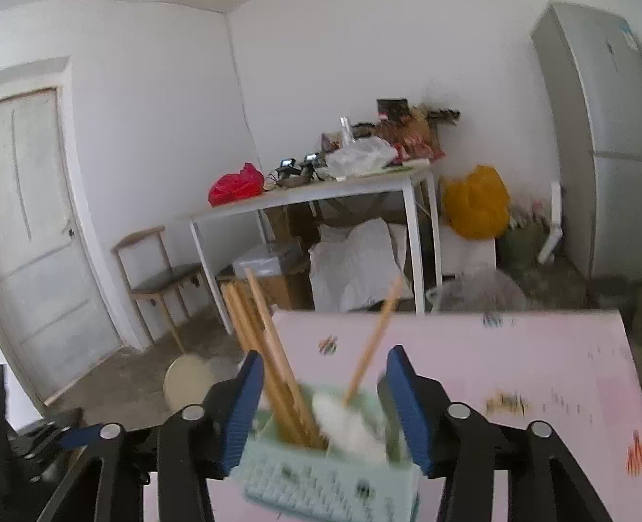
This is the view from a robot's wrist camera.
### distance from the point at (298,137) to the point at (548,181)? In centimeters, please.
The actual distance between the point at (298,137) and the point at (548,181) is close to 198.9 centimeters.

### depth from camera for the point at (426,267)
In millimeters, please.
The camera sees the point at (426,267) at a depth of 1715 millimeters.

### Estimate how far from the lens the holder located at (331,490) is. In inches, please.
Measured from the camera, the holder located at (331,490) is 6.5 inches away.

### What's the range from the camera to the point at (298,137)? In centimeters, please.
From the lens, the point at (298,137) is about 235.8 centimeters away.

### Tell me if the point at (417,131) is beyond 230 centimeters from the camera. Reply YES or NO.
NO

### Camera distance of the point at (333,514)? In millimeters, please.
From where the picture was taken, the point at (333,514) is about 185 millimeters away.

